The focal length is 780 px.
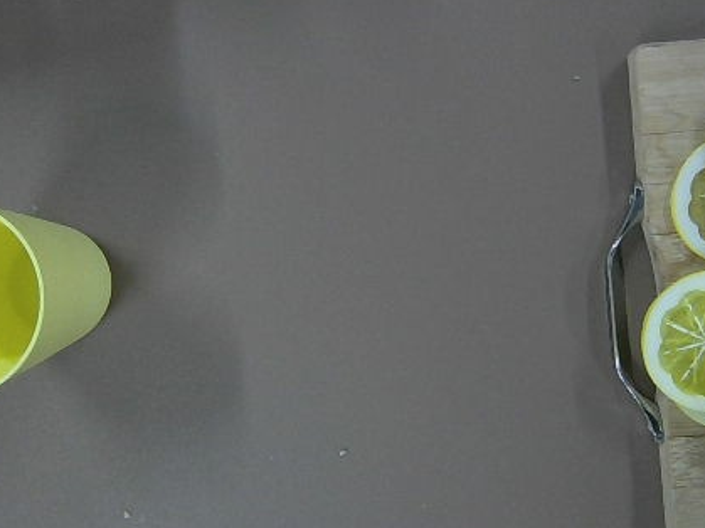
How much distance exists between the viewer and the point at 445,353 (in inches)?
14.39

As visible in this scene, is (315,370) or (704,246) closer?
(704,246)

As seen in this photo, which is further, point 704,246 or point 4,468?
point 4,468

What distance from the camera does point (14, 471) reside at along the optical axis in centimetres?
39.4

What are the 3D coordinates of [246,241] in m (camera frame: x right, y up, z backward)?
(-0.050, 0.011, -0.376)

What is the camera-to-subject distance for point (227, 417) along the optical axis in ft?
1.25

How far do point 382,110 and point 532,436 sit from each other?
16.7 centimetres

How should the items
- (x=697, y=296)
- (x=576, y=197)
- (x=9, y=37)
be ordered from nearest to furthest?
(x=697, y=296) < (x=576, y=197) < (x=9, y=37)

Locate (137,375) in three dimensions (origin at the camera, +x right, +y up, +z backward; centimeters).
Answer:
(-10.2, -5.3, -38.5)

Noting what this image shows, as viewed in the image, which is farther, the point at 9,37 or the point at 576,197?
the point at 9,37

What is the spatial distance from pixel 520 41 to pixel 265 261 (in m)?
0.16

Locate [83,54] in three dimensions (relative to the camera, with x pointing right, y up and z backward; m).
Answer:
(-0.130, 0.102, -0.385)

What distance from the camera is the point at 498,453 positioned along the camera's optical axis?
363 mm

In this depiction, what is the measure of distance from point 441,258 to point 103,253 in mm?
162

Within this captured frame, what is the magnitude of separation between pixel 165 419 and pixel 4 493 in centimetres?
8.8

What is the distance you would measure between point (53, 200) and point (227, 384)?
12.3 centimetres

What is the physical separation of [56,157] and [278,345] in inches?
5.57

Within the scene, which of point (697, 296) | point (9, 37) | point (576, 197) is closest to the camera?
point (697, 296)

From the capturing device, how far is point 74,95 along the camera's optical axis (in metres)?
0.39

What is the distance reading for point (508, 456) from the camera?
1.190 feet

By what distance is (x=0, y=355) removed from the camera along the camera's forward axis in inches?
14.42

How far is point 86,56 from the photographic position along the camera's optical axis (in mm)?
385

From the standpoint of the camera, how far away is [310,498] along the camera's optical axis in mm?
376
